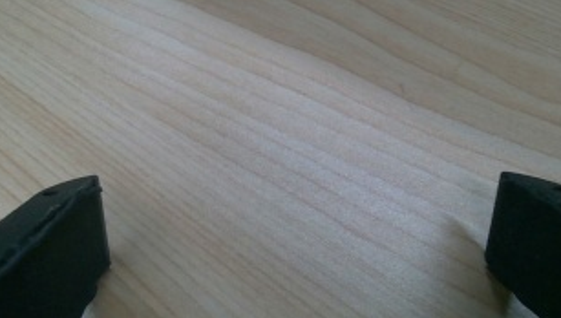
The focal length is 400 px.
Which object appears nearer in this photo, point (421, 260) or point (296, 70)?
point (421, 260)

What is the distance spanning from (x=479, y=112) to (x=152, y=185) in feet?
0.318

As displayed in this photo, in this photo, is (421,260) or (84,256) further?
(421,260)

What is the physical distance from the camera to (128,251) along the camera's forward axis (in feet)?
0.318

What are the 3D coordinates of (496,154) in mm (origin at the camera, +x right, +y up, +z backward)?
(61, 1, -114)

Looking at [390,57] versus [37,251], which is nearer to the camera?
[37,251]

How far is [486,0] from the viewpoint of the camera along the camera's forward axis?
0.465 ft

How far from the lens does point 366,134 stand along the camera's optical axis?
0.115 meters

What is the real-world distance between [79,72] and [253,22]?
2.27 inches

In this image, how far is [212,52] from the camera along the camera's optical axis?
0.126 m

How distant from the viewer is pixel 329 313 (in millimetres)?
93

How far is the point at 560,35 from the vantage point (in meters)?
0.136

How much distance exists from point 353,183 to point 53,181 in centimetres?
8.1

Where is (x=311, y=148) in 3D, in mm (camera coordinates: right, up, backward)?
(9, 3, -112)

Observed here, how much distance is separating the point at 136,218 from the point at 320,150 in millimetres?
53

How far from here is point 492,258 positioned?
0.318ft

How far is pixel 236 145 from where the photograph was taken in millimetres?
112

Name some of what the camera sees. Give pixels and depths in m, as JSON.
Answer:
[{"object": "wooden table", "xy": [287, 123], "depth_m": 0.116}]
